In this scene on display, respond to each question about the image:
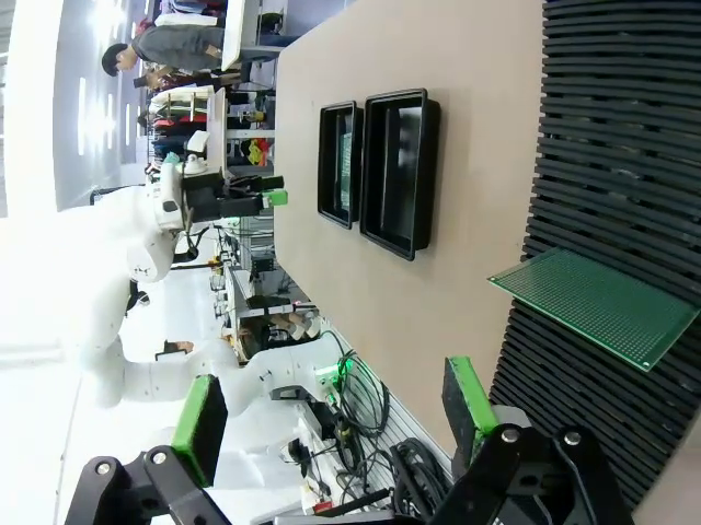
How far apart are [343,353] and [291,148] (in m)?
0.56

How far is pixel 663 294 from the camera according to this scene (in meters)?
0.19

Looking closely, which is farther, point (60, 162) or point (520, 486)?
point (60, 162)

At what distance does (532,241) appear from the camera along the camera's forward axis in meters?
0.29

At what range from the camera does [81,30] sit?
324.9 centimetres

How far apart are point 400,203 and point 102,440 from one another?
3690 mm

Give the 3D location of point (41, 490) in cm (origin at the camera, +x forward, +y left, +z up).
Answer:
(218.7, 258.7, -181.7)

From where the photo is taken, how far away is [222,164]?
2314 millimetres

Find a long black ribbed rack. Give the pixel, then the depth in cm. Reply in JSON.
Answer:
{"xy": [624, 143], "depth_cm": 20.5}

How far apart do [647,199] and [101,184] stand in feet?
20.43

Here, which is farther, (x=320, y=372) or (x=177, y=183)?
(x=320, y=372)

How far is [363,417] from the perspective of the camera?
1.04 metres

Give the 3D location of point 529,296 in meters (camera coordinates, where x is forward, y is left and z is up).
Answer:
(0.218, -0.104, -0.015)

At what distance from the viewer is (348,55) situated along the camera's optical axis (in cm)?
59.0

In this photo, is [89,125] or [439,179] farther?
[89,125]

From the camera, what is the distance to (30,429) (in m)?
2.68

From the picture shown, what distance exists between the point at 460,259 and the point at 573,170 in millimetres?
176

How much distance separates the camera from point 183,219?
59.8cm
